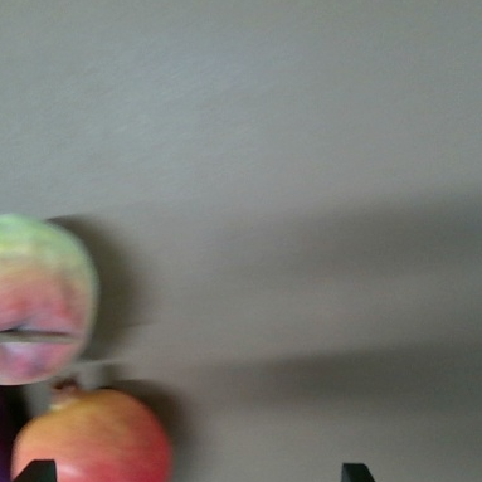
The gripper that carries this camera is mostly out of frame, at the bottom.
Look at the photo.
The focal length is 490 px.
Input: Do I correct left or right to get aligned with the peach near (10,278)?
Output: That's left.
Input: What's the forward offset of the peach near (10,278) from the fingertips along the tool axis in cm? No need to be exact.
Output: I'd say 5 cm.
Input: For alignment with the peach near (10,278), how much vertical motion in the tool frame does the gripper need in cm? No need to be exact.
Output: 6 cm up in the wrist view.
